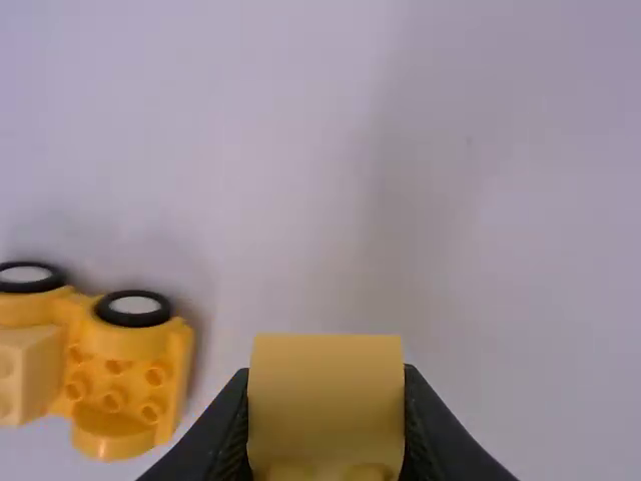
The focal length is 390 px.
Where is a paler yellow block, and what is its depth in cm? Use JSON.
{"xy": [32, 376], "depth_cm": 13.9}
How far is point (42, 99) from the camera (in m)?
0.154
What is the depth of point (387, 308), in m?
0.153
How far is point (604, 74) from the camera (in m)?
0.128
